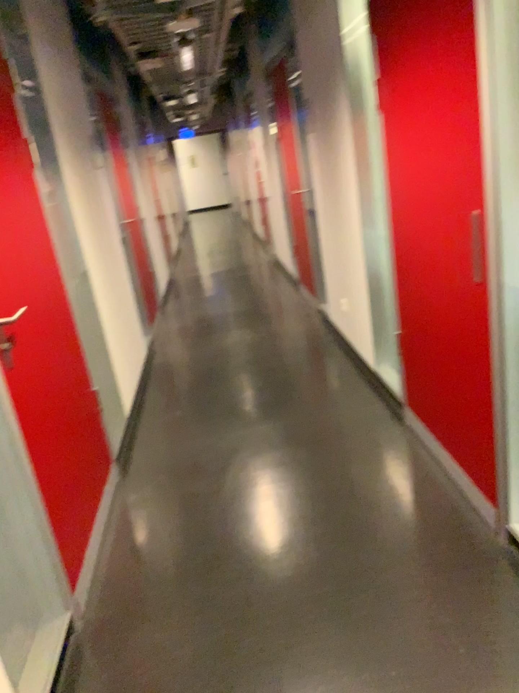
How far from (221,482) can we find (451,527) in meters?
1.06

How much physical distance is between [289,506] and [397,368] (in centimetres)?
87

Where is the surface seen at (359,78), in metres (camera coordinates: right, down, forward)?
(0.43, -1.12, 2.48)

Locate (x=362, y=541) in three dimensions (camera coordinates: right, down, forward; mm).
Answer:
(385, 749, 2146)

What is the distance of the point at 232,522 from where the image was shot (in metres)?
2.39

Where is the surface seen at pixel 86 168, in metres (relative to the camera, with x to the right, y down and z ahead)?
(-1.14, -1.14, 3.86)

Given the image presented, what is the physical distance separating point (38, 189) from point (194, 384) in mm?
1696

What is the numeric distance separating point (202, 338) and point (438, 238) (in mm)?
3127

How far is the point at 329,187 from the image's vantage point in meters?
3.54

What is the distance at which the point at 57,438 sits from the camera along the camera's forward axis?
221cm

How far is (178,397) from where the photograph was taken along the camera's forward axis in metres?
3.81

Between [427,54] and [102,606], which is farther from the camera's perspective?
[102,606]

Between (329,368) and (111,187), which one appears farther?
(111,187)

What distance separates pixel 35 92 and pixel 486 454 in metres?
2.67

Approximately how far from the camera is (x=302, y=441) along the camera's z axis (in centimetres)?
297

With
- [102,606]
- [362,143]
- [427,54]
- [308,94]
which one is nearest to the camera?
[427,54]

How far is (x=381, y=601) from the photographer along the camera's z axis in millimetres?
1854

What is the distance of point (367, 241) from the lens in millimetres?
3133

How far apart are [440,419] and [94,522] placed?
5.04ft

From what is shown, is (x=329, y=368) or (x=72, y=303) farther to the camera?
(x=329, y=368)

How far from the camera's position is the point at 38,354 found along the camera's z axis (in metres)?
2.18

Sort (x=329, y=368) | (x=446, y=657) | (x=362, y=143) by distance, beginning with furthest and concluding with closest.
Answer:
(x=329, y=368) > (x=362, y=143) > (x=446, y=657)

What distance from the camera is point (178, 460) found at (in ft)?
9.84
